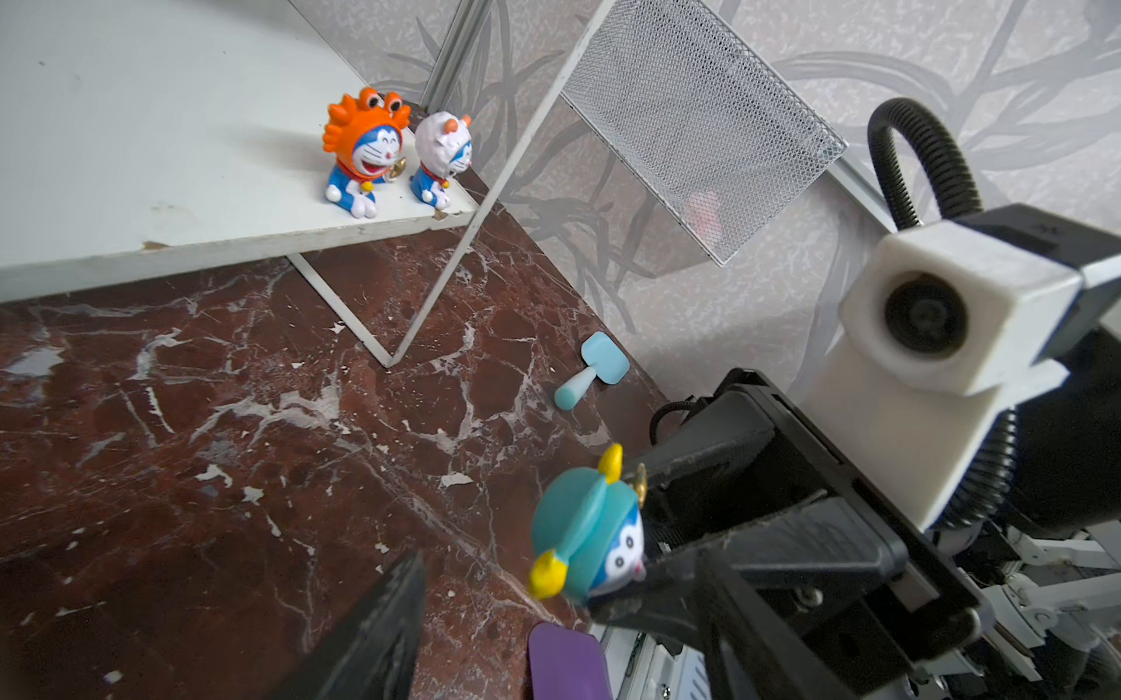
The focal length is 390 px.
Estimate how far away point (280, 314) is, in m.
0.313
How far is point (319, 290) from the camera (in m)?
0.348
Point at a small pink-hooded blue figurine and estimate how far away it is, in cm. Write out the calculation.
Pixel: (441, 132)
Endpoints: (419, 158), (470, 163)
Size in the image = sqrt((470 - 419)^2 + (163 - 158)^2) = 51 px
Real size: about 2.6 cm
Depth = focal length * real size / size in the image = 390 * 2.6 / 51 = 19.9 cm
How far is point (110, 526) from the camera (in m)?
0.192
